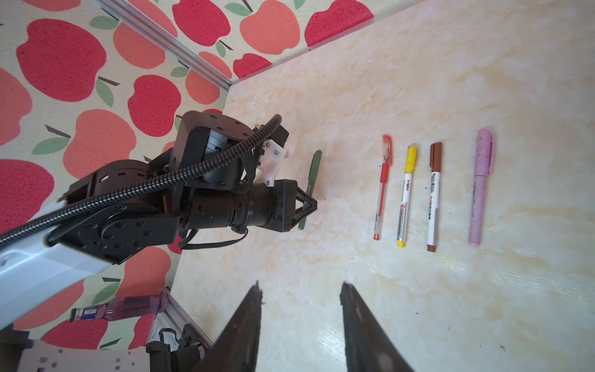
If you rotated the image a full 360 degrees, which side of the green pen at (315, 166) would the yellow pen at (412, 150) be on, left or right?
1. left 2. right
2

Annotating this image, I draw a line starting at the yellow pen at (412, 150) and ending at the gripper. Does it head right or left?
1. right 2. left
2

